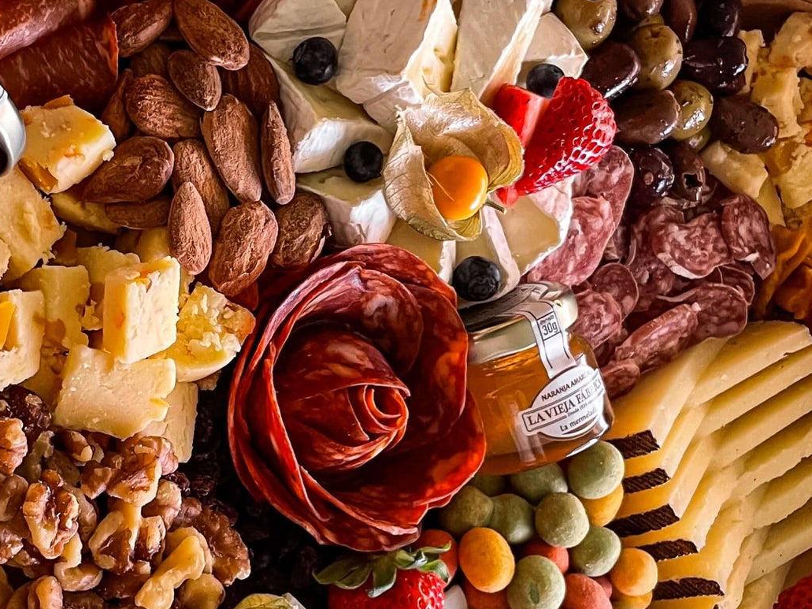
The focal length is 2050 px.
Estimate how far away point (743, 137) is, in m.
0.553
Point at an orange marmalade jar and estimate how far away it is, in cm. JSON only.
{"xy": [534, 379], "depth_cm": 49.5}
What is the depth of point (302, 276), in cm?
48.0
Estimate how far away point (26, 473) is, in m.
0.454
